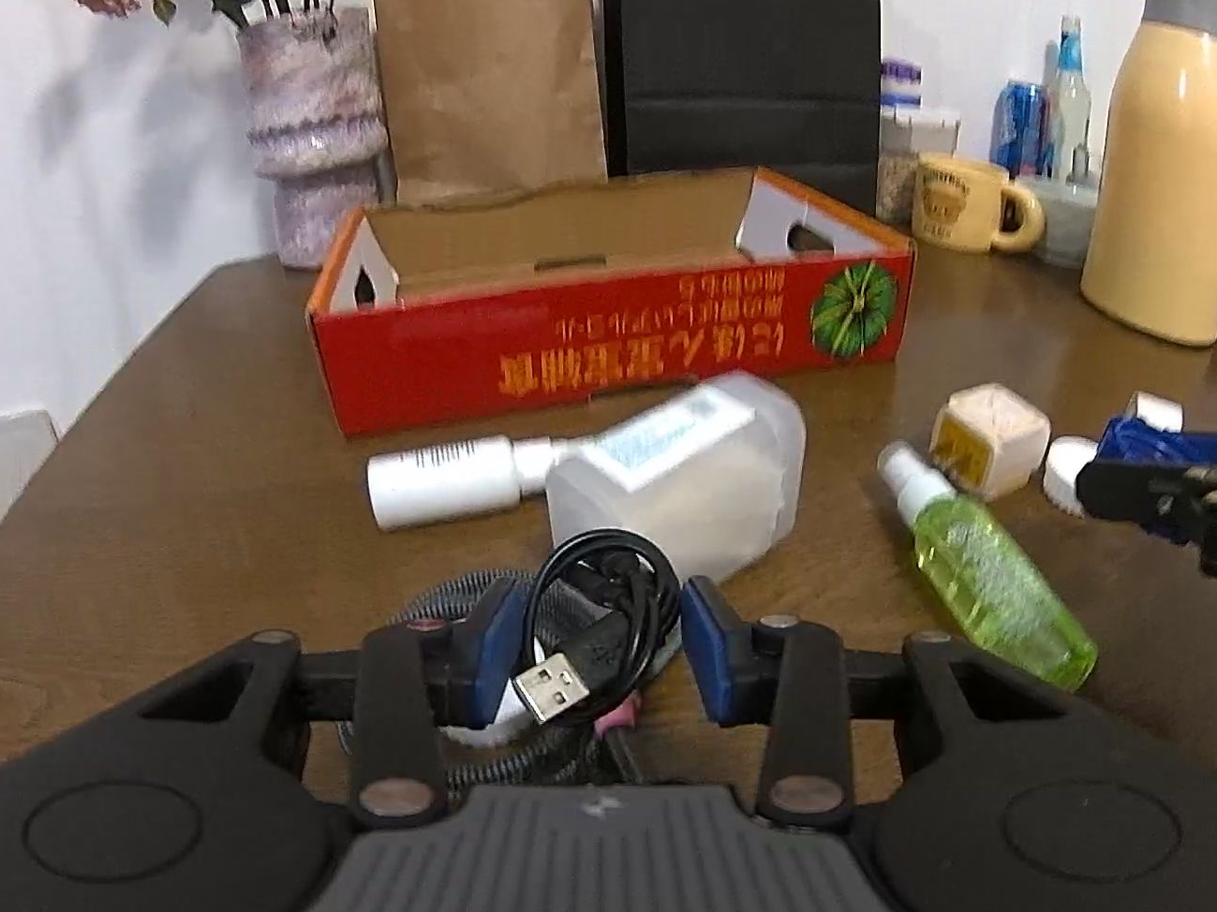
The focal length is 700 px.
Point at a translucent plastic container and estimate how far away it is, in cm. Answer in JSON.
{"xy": [684, 490], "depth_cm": 21.4}
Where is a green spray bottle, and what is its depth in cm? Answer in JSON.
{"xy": [988, 574], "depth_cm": 20.6}
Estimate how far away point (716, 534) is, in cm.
23.1
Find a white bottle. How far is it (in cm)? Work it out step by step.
Location: (440, 480)
Edges: (473, 439), (485, 513)
Apparent size = √((485 - 473)² + (513 - 439)²) = 75 px
Real size ≈ 3.1 cm
Depth = focal length × real size / apparent size = 700 × 3.1 / 75 = 28.9 cm
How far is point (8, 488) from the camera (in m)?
0.77
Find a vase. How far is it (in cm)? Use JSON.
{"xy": [314, 125], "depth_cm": 52.8}
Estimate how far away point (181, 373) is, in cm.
43.4
